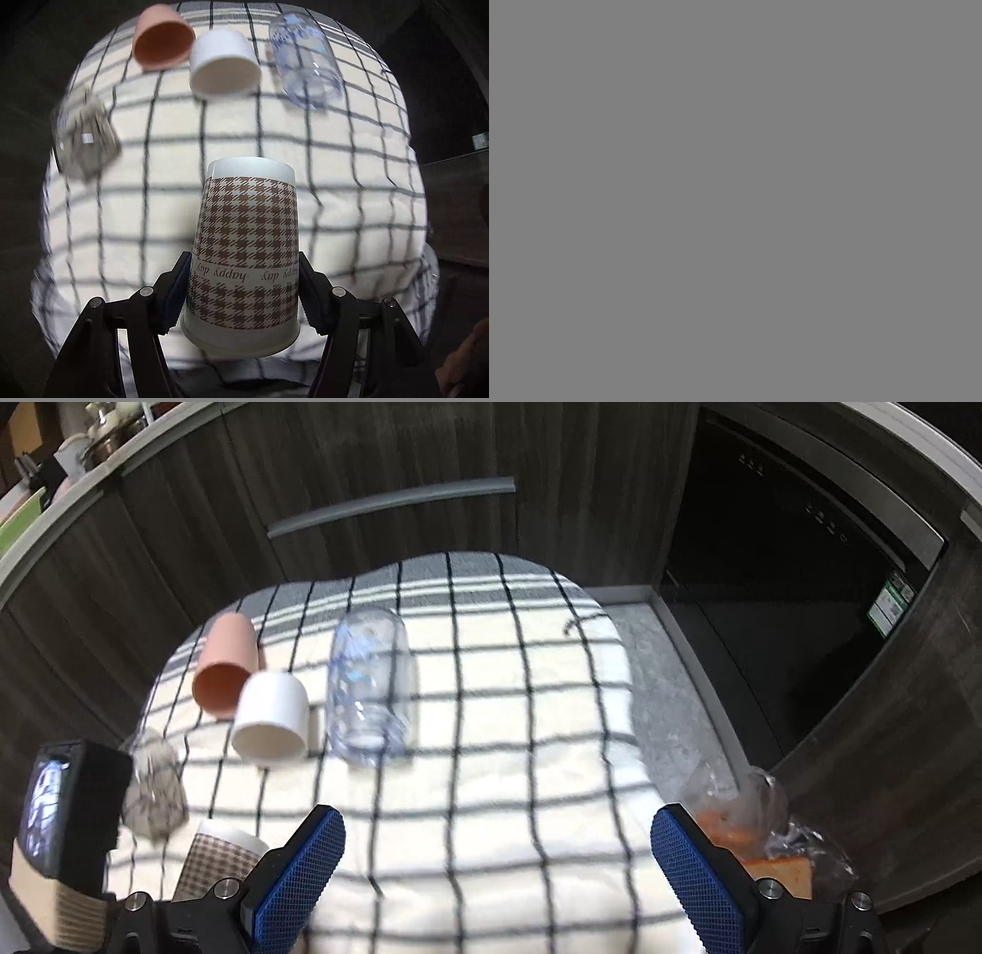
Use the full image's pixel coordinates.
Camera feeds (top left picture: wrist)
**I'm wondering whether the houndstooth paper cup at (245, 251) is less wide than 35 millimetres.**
Nope

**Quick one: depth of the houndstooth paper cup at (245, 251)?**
Approximately 78 millimetres

